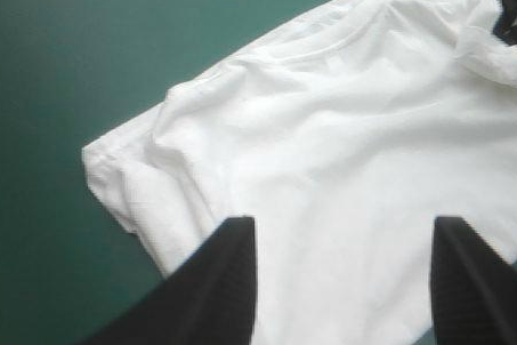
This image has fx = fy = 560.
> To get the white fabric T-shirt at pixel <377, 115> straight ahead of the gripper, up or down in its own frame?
down
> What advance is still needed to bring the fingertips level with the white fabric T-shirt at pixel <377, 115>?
14.9 in
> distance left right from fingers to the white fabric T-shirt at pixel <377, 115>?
right 1.3 in
